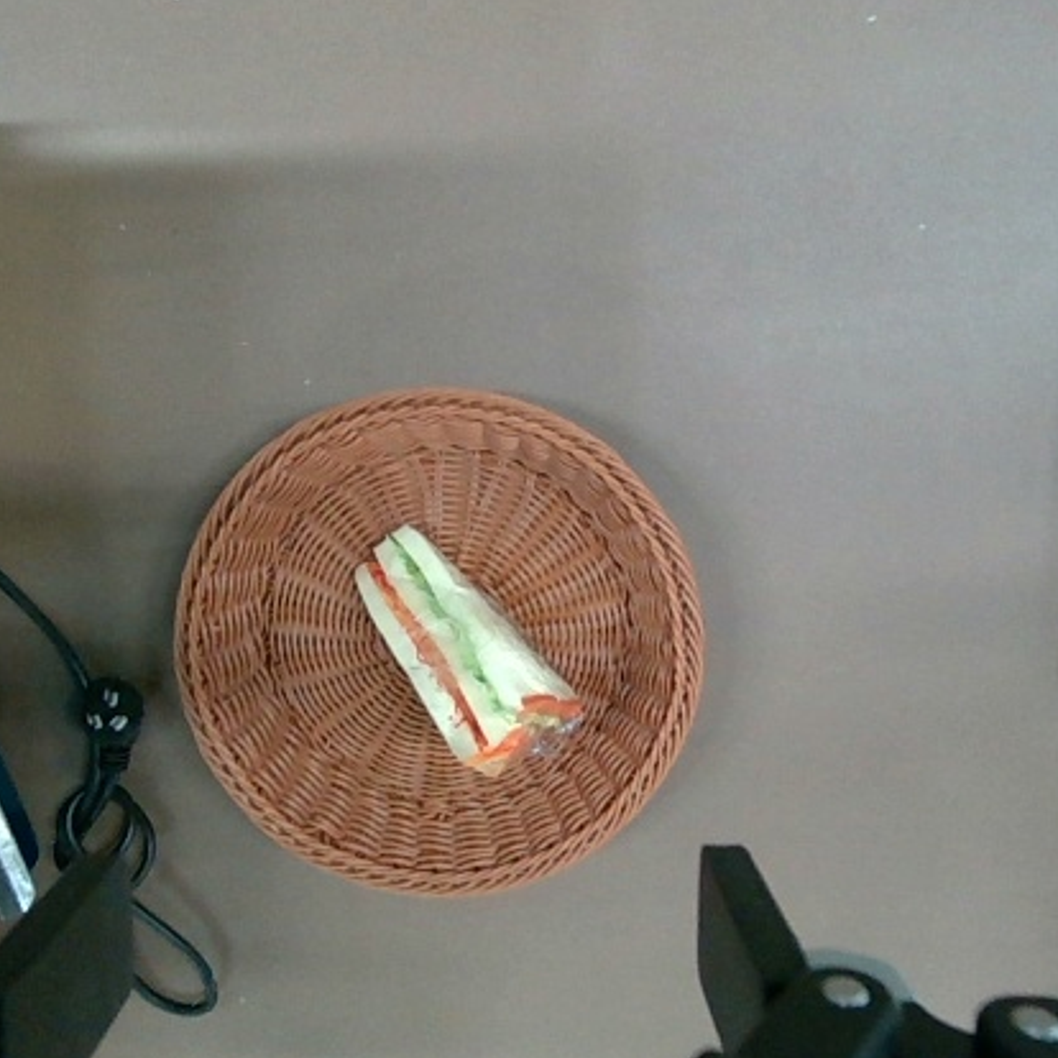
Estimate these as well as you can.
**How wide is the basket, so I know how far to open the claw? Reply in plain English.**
I'd say 11.5 inches.

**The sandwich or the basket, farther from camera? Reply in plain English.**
The basket, by depth.

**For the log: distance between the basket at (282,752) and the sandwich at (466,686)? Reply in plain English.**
Somewhere around 6.0 inches.

